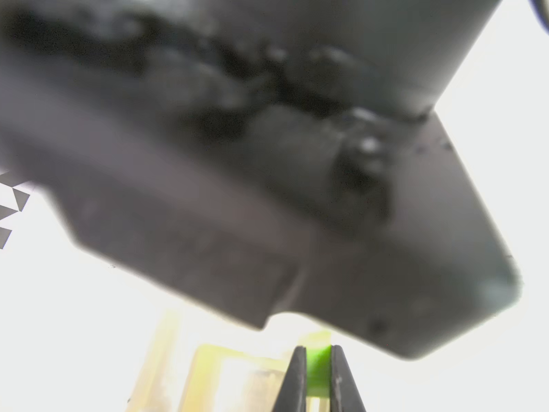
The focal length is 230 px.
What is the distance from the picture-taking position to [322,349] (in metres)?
0.084

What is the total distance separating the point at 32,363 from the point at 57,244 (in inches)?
4.10

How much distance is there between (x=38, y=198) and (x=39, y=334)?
161 mm

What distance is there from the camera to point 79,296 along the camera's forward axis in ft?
0.768

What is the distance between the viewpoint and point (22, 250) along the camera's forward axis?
28.2 cm

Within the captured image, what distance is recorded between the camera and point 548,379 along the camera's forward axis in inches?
4.61

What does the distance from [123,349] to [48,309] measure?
104 mm

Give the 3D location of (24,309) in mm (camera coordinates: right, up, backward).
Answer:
(-245, -96, -249)

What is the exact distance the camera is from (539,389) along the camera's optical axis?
11.7 centimetres

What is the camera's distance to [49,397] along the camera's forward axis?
20.3 centimetres

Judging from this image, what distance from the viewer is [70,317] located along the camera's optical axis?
227mm

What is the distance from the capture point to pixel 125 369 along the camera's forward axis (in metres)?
0.190

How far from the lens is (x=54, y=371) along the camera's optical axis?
211mm

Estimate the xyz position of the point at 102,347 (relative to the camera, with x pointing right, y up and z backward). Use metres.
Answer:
(-0.143, -0.111, -0.204)

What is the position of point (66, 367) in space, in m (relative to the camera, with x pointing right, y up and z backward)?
(-0.174, -0.128, -0.208)
